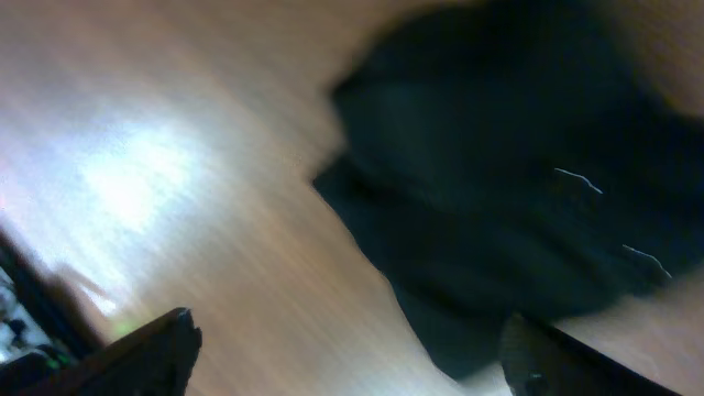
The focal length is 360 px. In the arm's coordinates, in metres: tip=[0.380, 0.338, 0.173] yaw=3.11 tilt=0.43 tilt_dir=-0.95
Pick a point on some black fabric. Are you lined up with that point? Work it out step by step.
Black fabric: at (512, 188)
Where the gripper would land: (414, 223)
Offset right in the picture ~ 0.066 m
Offset up in the picture ~ 0.028 m
Picture right, in the arm's axes = (cos(yaw), sin(yaw)) = (cos(3.11), sin(3.11)) = (-1.000, 0.032)
Picture up, in the arm's axes = (-sin(yaw), cos(yaw)) = (-0.032, -1.000)
Move = offset right * picture right + offset up * picture up = 0.066 * (-1.000, 0.032) + 0.028 * (-0.032, -1.000) = (-0.067, -0.026) m
New position = tip + move = (0.380, 0.338) + (-0.067, -0.026) = (0.313, 0.312) m
Length of the move = sqrt((-0.067)**2 + (-0.026)**2) = 0.072 m
Lined up (within 0.02 m)? 0.072 >= 0.02, so no
